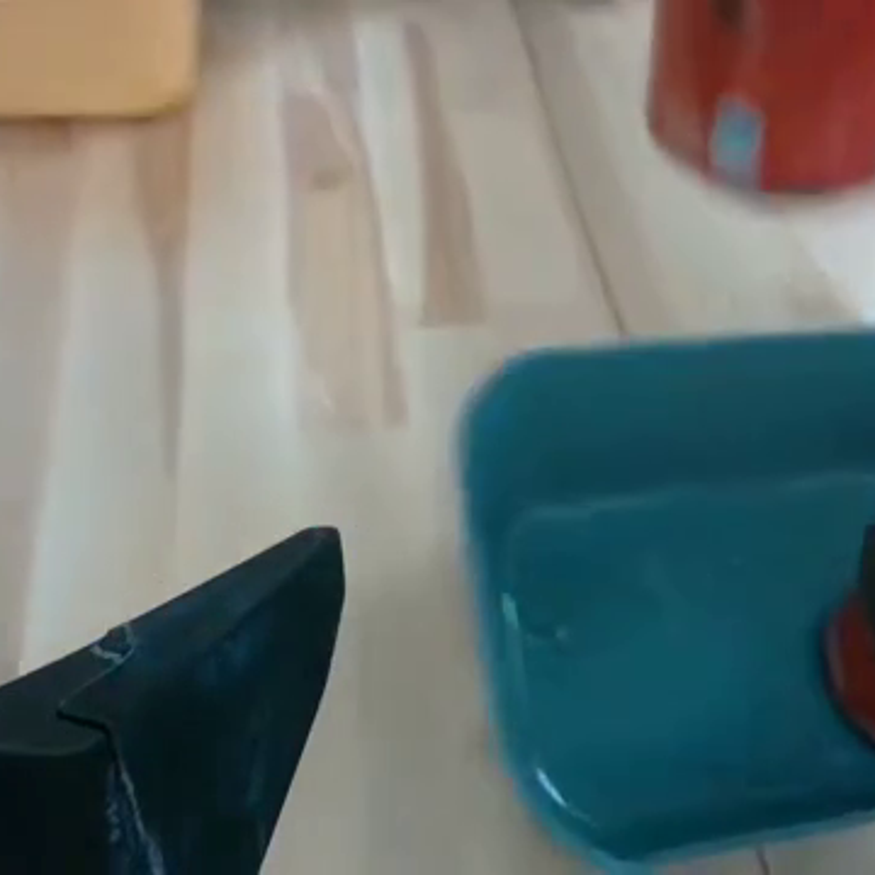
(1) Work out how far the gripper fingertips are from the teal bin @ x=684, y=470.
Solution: 19.7 cm
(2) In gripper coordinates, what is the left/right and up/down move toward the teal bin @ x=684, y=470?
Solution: 4.0 cm to the right, 6.3 cm down
